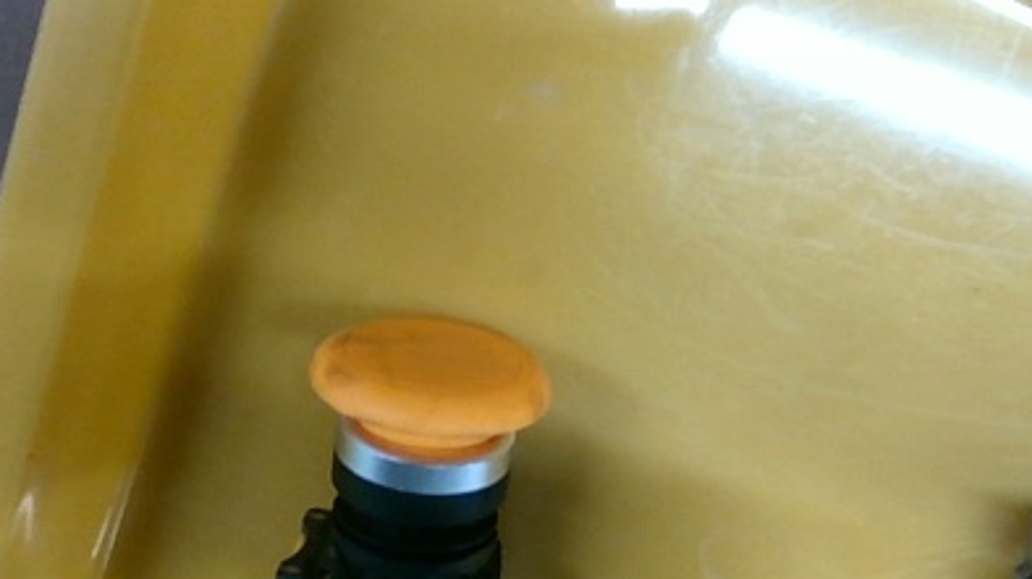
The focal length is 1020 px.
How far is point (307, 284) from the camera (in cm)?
17.8
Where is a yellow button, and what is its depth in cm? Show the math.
Position in the image: (433, 389)
Edge pixels: (315, 389), (548, 389)
Apparent span = 548 - 315 = 233 px
Physical span: about 3.8 cm
Depth = focal length * physical span / apparent span = 1020 * 3.8 / 233 = 16.6 cm
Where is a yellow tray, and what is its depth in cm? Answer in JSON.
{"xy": [863, 87], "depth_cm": 17.1}
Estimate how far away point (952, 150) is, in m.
0.17
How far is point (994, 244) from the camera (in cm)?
17.7
